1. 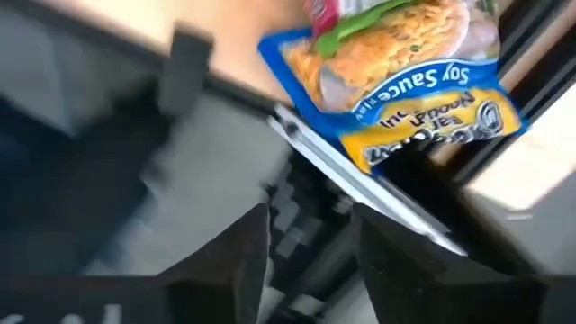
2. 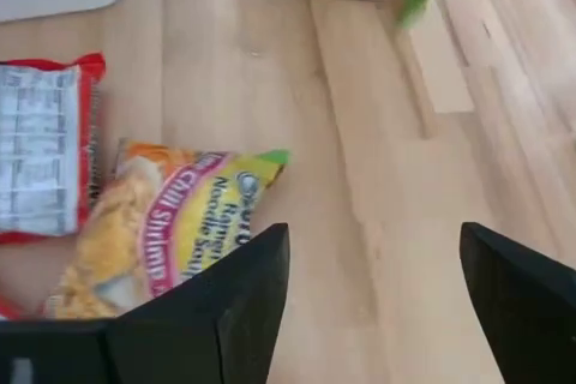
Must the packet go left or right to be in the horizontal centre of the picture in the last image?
right
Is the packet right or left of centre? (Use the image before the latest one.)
right
